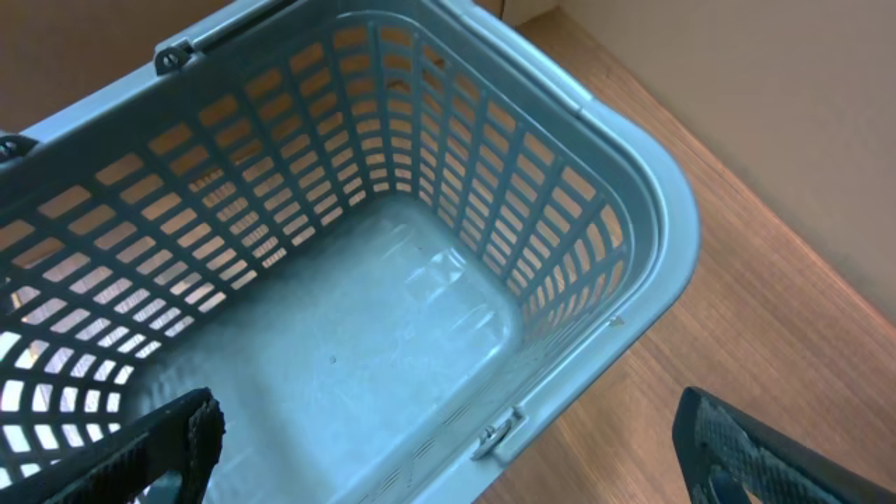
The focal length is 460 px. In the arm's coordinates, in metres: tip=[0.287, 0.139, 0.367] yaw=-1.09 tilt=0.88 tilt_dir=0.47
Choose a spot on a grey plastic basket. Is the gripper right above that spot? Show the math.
Grey plastic basket: at (343, 224)
Going straight down, the gripper lands at: (438, 448)
Error right in the picture ≈ -0.108 m
Error up in the picture ≈ 0.222 m
Picture right, in the arm's axes = (cos(yaw), sin(yaw)) = (cos(-1.09), sin(-1.09)) = (0.462, -0.887)
Picture up, in the arm's axes = (-sin(yaw), cos(yaw)) = (0.887, 0.462)
Move = error right · picture right + error up · picture up = -0.108 · (0.462, -0.887) + 0.222 · (0.887, 0.462) = (0.147, 0.198) m
Goal = tip + move = (0.287, 0.139) + (0.147, 0.198) = (0.434, 0.337) m
Length of the move = √(0.147² + 0.198²) = 0.247 m
Lined up (within 0.02 m)? 0.247 ≥ 0.02, so no
